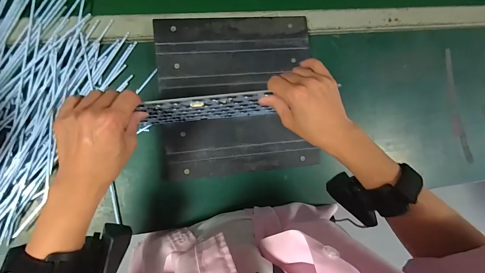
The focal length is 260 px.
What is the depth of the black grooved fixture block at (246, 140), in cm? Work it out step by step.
Endpoints: (155, 56), (310, 56)
Real size ≈ 24.9 cm
Size in pixels = 310 - 155 = 155 px
Distance from the camera = focal length * real size / size in pixels = 260 * 24.9 / 155 = 41.8 cm
